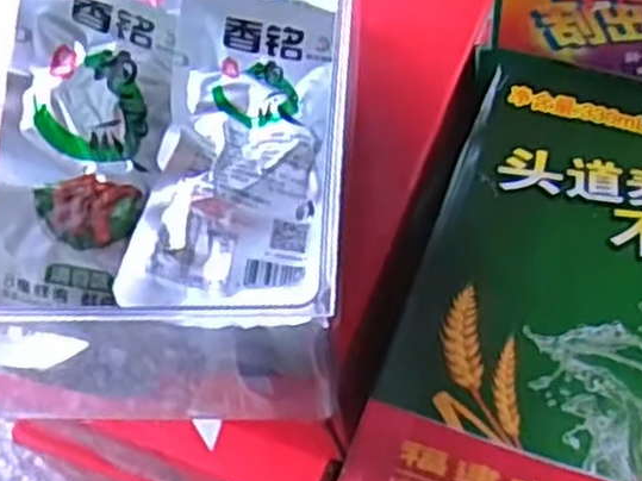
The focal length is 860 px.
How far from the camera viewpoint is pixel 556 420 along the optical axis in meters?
0.380

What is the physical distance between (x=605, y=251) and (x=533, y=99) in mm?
102

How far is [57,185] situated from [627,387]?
0.265 m

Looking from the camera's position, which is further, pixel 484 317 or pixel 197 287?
pixel 484 317

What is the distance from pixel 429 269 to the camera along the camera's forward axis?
432 mm

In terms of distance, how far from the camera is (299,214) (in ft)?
1.276

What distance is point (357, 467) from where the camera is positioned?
1.250 feet

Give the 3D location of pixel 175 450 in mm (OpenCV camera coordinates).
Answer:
(-87, 127, 530)

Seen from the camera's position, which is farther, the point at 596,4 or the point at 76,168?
the point at 596,4

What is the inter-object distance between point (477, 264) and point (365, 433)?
0.333 ft

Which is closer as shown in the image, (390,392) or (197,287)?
(197,287)

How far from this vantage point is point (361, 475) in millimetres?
378

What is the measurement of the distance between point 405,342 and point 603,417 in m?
0.096

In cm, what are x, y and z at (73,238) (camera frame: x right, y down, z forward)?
(-10.4, -0.1, 37.1)

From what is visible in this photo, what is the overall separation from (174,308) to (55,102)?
0.360ft

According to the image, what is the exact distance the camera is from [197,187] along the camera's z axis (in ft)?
1.221

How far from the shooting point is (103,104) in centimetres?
39.7

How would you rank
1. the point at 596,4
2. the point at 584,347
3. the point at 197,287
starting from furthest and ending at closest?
the point at 596,4, the point at 584,347, the point at 197,287

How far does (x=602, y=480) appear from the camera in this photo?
1.190ft

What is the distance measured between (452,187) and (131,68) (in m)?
0.173

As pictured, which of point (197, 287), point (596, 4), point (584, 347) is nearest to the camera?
point (197, 287)

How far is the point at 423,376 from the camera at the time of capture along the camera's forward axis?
398 millimetres

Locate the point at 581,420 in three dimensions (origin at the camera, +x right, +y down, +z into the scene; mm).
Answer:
(116, 81, 379)
